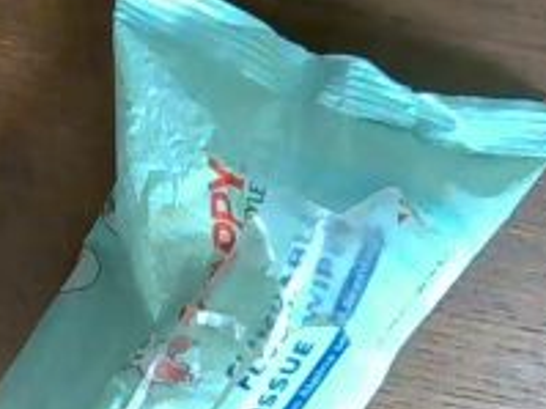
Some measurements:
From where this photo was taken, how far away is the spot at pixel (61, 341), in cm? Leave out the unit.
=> 16.7
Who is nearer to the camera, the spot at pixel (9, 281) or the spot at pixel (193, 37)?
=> spot at pixel (193, 37)
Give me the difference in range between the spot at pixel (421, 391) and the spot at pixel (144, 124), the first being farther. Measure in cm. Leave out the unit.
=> 5.7
